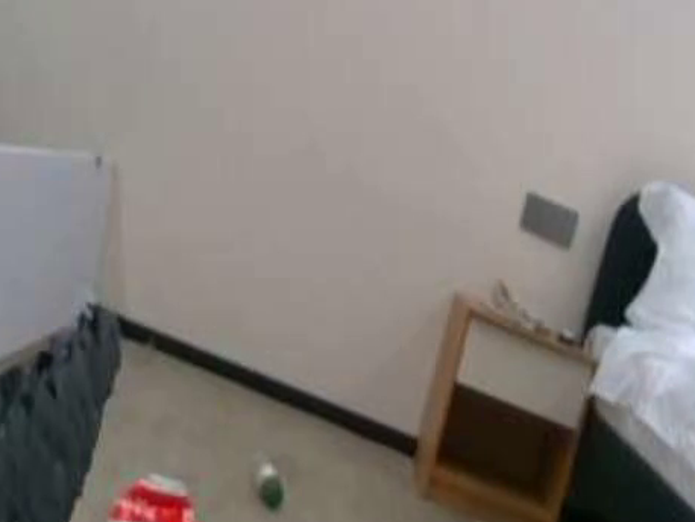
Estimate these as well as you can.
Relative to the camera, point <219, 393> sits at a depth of 2.22 metres.
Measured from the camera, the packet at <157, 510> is 1.38 metres away.
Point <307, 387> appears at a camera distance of 2.37 metres.
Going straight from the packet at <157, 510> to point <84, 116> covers 1.28 metres.
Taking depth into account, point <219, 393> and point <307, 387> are 0.30 metres apart.
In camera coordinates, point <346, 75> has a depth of 2.33 metres.
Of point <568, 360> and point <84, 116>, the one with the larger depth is point <84, 116>.
